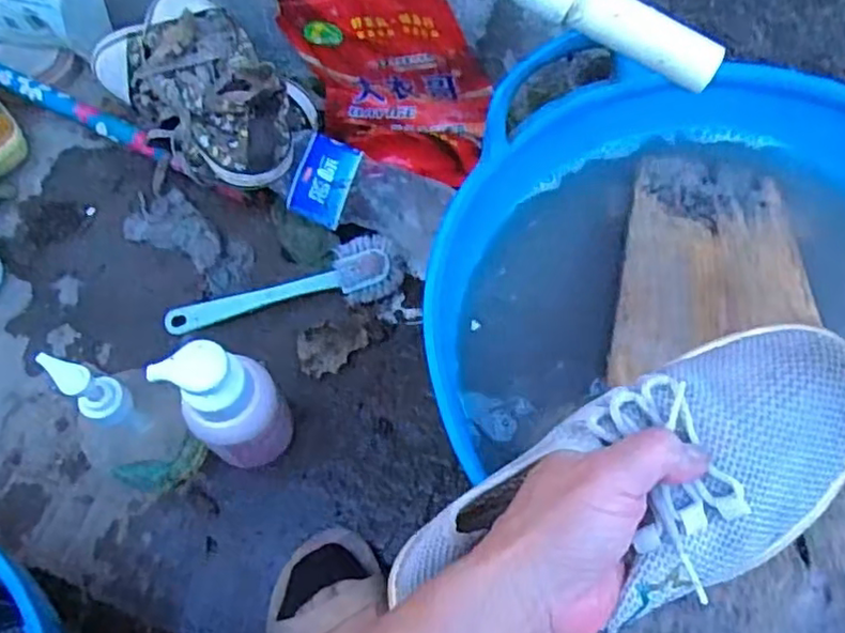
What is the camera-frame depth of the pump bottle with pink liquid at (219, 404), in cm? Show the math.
Edges: (182, 346), (276, 459)
True size parallel to the image plane ≈ 10.9 cm
Size in the image = √((276 − 182)² + (459 − 346)²) = 147 px
Focal length ≈ 700 px
Depth = focal length × true size / size in the image = 700 × 10.9 / 147 = 51.9 cm
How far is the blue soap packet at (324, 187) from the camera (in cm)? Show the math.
Edges: (337, 141), (309, 220)
True size parallel to the image plane ≈ 7.5 cm
Size in the image = √((337 − 309)² + (220 − 141)²) = 84 px
Depth = focal length × true size / size in the image = 700 × 7.5 / 84 = 62.5 cm
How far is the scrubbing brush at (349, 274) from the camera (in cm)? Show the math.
Edges: (169, 334), (395, 246)
True size parallel to the image plane ≈ 21.7 cm
Size in the image = √((395 − 169)² + (334 − 246)²) = 243 px
Depth = focal length × true size / size in the image = 700 × 21.7 / 243 = 62.5 cm
